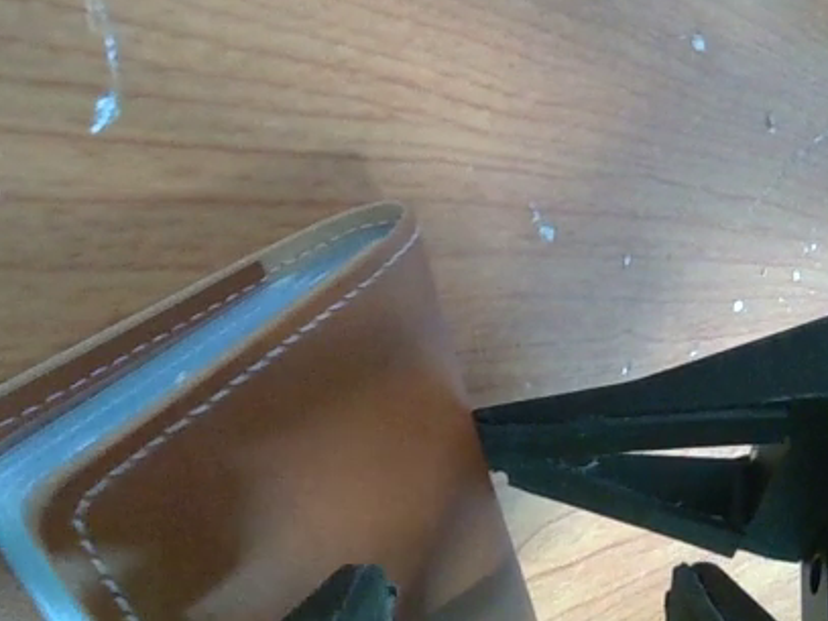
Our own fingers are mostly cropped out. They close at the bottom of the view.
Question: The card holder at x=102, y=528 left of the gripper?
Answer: Yes.

